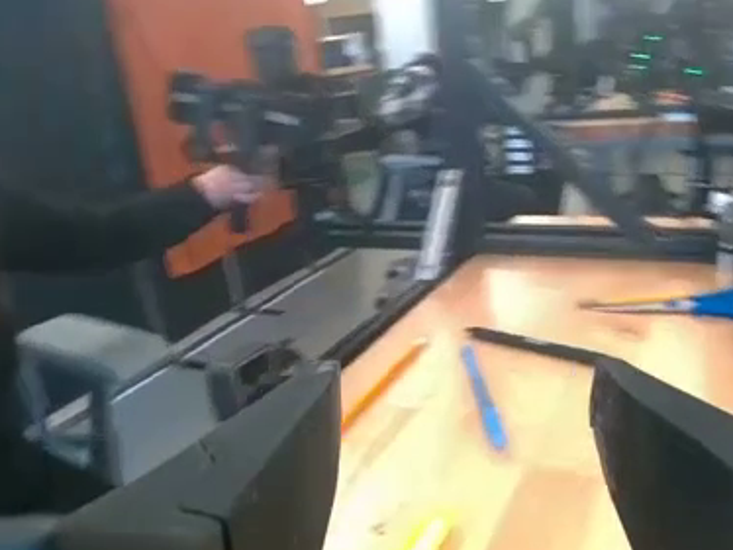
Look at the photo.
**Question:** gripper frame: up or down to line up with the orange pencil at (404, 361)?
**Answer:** down

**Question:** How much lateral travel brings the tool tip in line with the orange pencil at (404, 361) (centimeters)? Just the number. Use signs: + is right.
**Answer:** -2.2

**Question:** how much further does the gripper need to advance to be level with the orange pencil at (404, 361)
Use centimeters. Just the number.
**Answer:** 39.2

